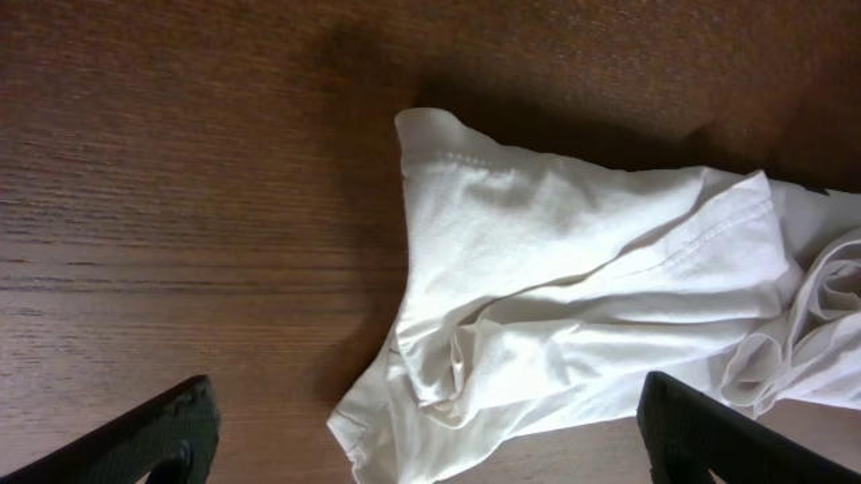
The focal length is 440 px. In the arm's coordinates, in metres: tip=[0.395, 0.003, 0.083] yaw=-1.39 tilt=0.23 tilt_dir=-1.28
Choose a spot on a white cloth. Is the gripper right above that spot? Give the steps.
White cloth: pixel (599, 274)
Spot straight below the gripper: (377, 232)
Error right in the image ≈ 0.089 m
Error up in the image ≈ -0.017 m
Image right, in the arm's axes = (cos(yaw), sin(yaw)) = (cos(-1.39), sin(-1.39)) = (0.180, -0.984)
Image up, in the arm's axes = (-sin(yaw), cos(yaw)) = (0.984, 0.180)
Move = error right × image right + error up × image up = 0.089 × (0.180, -0.984) + (-0.017) × (0.984, 0.180) = (-0.001, -0.091) m
Goal = tip + move = (0.395, 0.003) + (-0.001, -0.091) = (0.394, -0.088) m
Length of the move = √((-0.001)² + (-0.091)²) = 0.091 m
Lined up (within 0.02 m)? 0.091 ≥ 0.02, so no
